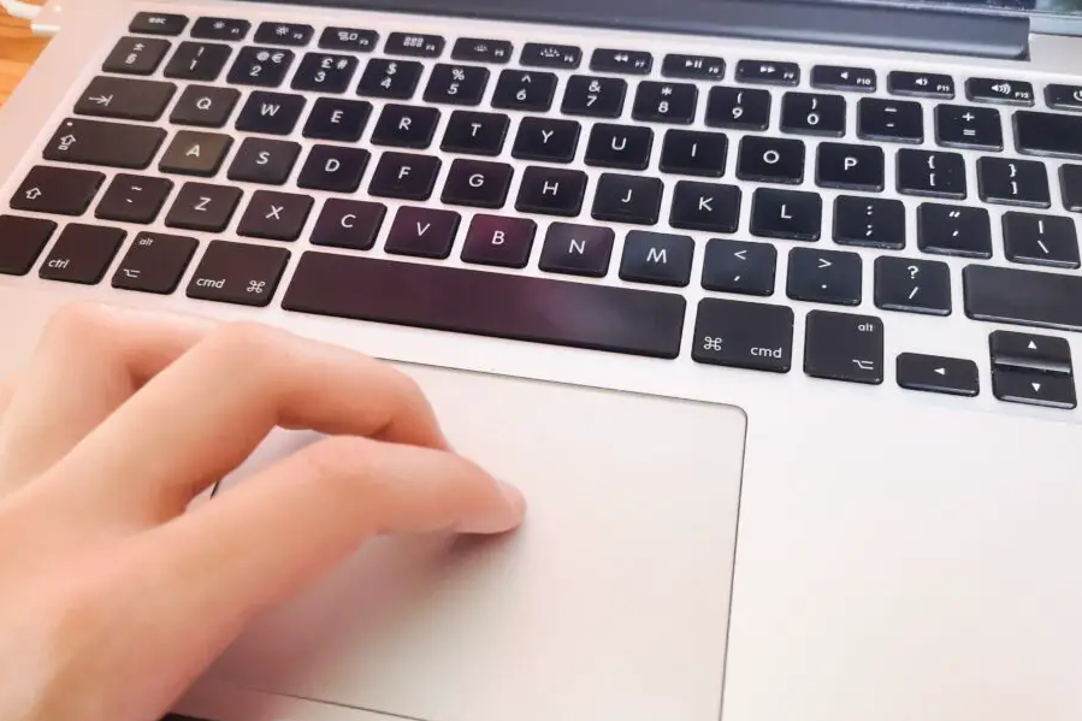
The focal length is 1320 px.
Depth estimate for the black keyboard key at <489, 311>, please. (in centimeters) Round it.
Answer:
29 cm
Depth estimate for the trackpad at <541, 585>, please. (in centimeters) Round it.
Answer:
26 cm
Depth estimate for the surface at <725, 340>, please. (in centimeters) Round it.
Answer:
28 cm
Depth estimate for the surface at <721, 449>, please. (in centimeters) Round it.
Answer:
27 cm
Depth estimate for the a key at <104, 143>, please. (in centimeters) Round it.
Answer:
33 cm
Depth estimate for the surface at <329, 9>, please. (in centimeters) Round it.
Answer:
35 cm
